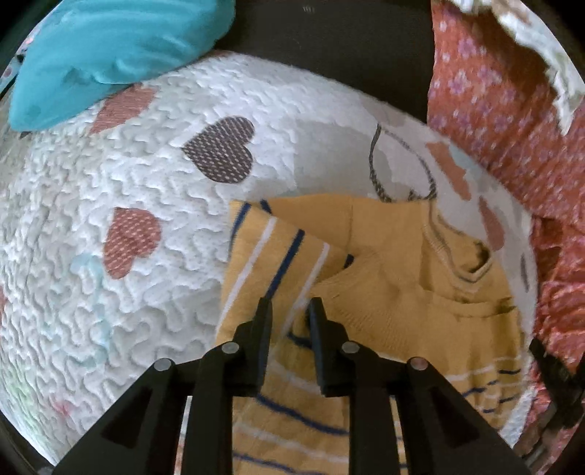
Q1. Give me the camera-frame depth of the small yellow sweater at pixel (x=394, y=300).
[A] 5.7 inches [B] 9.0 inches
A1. [A]

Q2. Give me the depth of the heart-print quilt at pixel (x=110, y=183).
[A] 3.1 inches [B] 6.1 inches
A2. [B]

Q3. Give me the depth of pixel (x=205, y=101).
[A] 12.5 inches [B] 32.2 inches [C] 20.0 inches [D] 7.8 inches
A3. [D]

